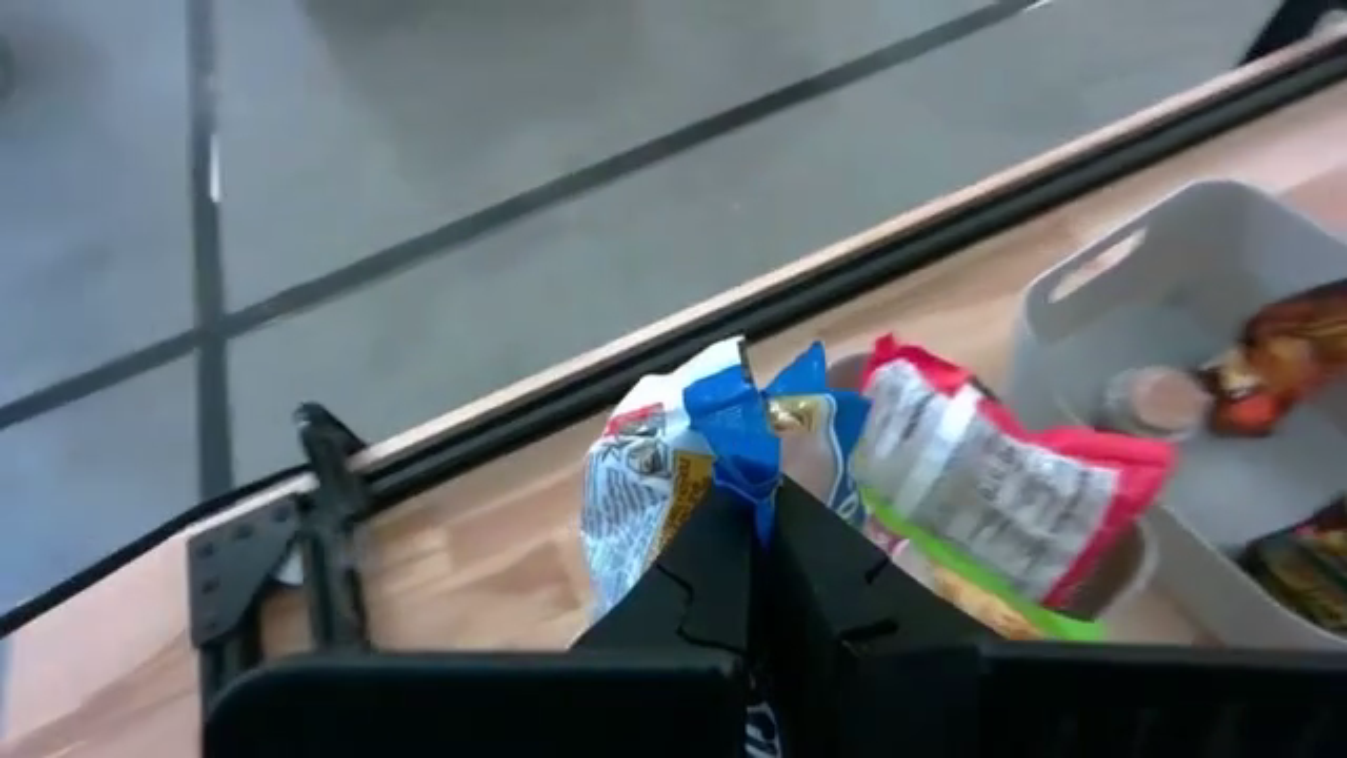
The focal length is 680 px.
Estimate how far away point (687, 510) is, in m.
0.098
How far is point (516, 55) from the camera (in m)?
1.983
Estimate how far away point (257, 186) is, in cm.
186.3
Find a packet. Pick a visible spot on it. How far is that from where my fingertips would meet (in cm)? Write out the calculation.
Where the fingertips would meet: at (742, 504), depth ≈ 11.0 cm
Packet: at (1017, 502), depth ≈ 24.1 cm
Ahead = object depth − fingertip depth = 24.1 − 11.0 = 13.1 cm
Right of the fingertips ≈ 11.0 cm
Down from the fingertips ≈ 2.2 cm
Total distance = √(ahead² + right² + down²) = √(13.1² + 11.0² + 2.2²) = 17.2 cm
